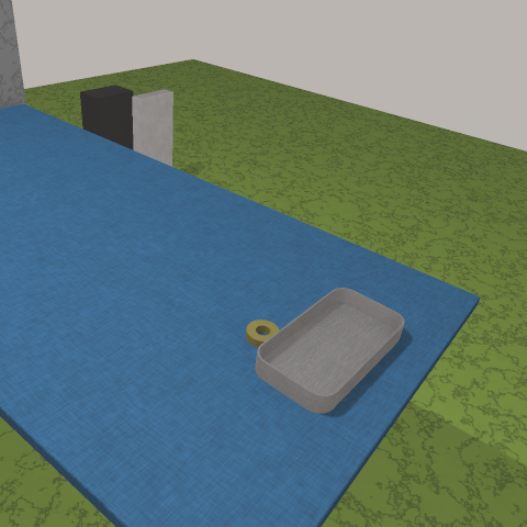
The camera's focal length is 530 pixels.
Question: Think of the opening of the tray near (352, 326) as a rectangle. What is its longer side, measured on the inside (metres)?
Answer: 0.330

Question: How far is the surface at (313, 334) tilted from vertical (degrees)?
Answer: 90

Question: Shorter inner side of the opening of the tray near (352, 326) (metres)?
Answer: 0.170

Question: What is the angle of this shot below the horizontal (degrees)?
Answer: 33

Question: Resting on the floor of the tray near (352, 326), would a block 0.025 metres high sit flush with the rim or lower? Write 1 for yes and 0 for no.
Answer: 1

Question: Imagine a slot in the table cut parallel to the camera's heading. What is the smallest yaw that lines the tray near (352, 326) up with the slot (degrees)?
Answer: 35

